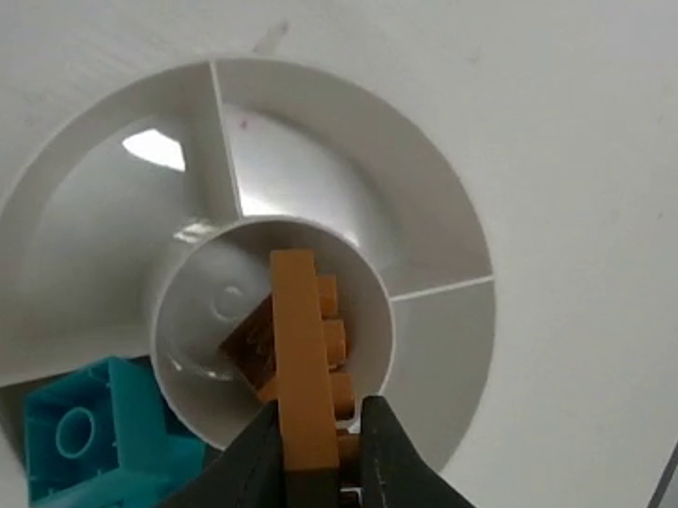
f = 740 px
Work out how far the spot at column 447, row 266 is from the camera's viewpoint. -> 23.9 centimetres
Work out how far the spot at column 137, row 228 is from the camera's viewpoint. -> 27.7 centimetres
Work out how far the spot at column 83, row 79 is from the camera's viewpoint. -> 28.1 centimetres
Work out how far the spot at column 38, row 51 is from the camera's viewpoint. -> 27.6 centimetres
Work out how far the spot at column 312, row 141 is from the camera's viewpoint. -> 29.0 centimetres
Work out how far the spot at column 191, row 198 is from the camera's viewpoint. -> 28.1 centimetres
